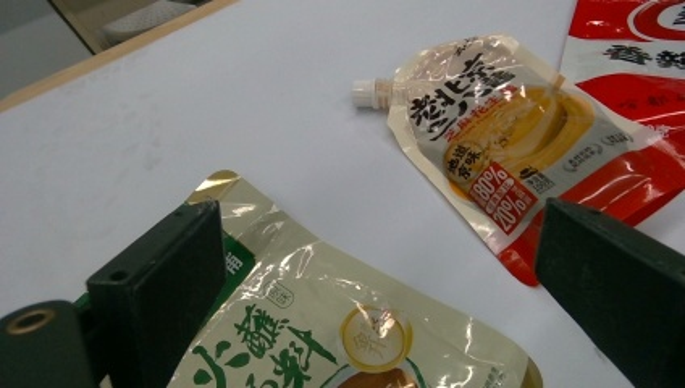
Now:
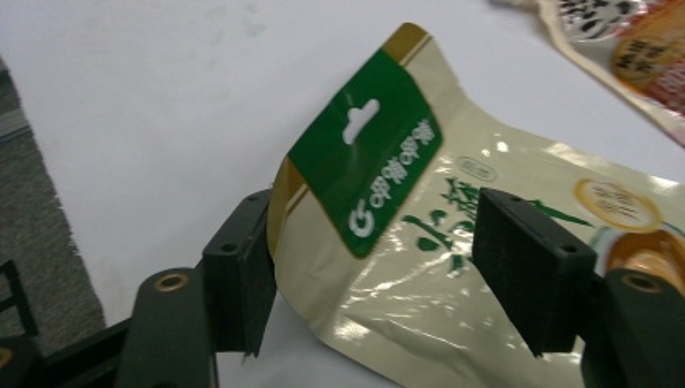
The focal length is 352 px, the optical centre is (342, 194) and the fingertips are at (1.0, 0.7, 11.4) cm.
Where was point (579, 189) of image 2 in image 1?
[348, 320]
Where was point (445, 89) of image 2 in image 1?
[263, 216]
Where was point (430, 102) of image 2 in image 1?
[239, 235]
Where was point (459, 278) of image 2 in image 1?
out of view
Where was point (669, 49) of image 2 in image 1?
[482, 155]
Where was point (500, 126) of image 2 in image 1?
[315, 246]
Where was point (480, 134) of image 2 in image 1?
[295, 255]
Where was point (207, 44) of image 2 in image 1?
[113, 182]
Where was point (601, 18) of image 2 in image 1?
[446, 118]
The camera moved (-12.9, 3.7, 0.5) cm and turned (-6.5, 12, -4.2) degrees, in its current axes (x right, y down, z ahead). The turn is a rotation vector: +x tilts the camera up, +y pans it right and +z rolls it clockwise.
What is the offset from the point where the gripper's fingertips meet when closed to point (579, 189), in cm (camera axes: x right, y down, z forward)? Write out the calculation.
Match in image 1: (348, 320)
Lens distortion: small
With the camera's turn undone = (348, 320) rotated by (6.5, -12, 4.2) degrees = (267, 276)
Disparity in x = 267 - 579 = -312 px
Pixels from centre = 267 - 342 = -75 px
Depth = (focal length * move right - pixels from centre * move ahead) / disparity = (352 * (-12.9) - (-75) * 0.5) / (-312) = (-4540.8 - (-37.5)) / (-312) = -4503.3 / (-312) = 14.4 cm
Right of the camera = (x - centre x) * depth / focal length = (579 - 342) * 14.4 / 352 = 9.7 cm
Down from the camera = (y - centre y) * depth / focal length = (189 - 194) * 14.4 / 352 = -0.2 cm
Offset = (right, down, depth) - fingertips = (9.7, -0.2, 14.4) - (1.0, 0.7, 11.4) = (8.7, -0.9, 3.0) cm
Between the fingers? no
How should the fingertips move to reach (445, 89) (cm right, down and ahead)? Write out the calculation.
Match in image 1: (263, 216)
Lens distortion: small
With the camera's turn undone = (263, 216) rotated by (6.5, -12, 4.2) degrees = (180, 167)
Disparity in x = 180 - 445 = -265 px
Pixels from centre = 180 - 342 = -162 px
Depth = (focal length * move right - pixels from centre * move ahead) / disparity = (352 * (-12.9) - (-162) * 0.5) / (-265) = (-4540.8 - (-81)) / (-265) = -4459.8 / (-265) = 16.8 cm
Right of the camera = (x - centre x) * depth / focal length = (445 - 342) * 16.8 / 352 = 4.9 cm
Down from the camera = (y - centre y) * depth / focal length = (89 - 194) * 16.8 / 352 = -5.0 cm
Offset = (right, down, depth) - fingertips = (4.9, -5.0, 16.8) - (1.0, 0.7, 11.4) = (3.9, -5.7, 5.4) cm
Between the fingers? no
